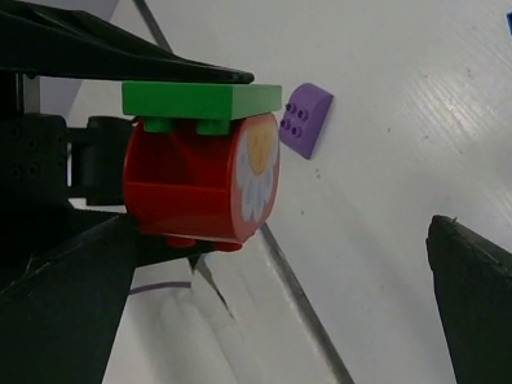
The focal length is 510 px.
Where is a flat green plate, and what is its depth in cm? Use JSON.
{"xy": [198, 97], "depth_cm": 13.6}
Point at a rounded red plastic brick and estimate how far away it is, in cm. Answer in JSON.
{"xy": [185, 185], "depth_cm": 14.1}
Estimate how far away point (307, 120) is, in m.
0.443
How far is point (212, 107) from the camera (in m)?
0.136
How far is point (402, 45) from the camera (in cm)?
39.7
